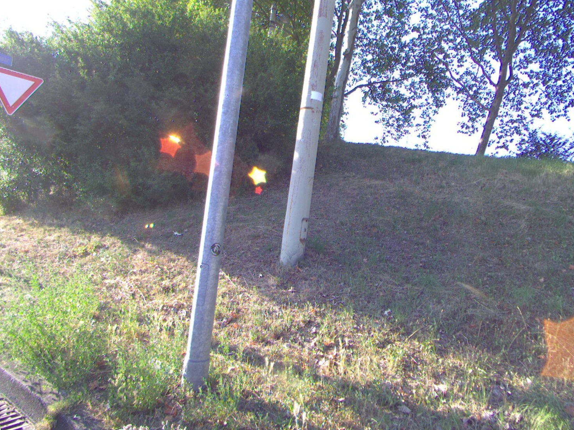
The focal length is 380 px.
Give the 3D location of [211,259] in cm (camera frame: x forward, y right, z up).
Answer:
(619, -119, -68)

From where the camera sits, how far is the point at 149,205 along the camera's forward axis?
28.7ft

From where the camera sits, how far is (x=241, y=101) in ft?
9.67

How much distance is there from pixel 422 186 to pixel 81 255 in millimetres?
7518

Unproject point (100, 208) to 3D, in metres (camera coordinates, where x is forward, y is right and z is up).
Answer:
(8.93, -4.15, 0.14)

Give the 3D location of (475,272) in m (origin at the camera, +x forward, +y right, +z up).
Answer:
(5.35, 2.72, -0.80)

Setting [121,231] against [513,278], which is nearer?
[513,278]

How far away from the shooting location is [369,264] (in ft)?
18.4

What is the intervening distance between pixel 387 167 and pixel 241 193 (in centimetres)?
453

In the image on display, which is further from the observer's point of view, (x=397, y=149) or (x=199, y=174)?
(x=397, y=149)

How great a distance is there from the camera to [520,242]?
6.30 meters

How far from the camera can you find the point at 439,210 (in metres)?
7.57

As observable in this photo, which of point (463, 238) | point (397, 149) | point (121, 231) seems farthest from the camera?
point (397, 149)

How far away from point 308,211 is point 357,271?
1118 millimetres

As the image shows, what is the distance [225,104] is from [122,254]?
15.9ft

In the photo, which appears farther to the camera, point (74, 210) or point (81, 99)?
point (74, 210)

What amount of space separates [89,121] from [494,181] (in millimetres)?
9626

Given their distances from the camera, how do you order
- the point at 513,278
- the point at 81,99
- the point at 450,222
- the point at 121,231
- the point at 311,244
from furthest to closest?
1. the point at 81,99
2. the point at 121,231
3. the point at 450,222
4. the point at 311,244
5. the point at 513,278

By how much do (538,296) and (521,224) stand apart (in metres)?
2.87

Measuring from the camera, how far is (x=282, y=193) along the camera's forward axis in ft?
31.9

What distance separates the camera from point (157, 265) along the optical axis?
6127mm

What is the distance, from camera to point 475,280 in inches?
200

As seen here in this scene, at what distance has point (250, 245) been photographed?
21.1 ft
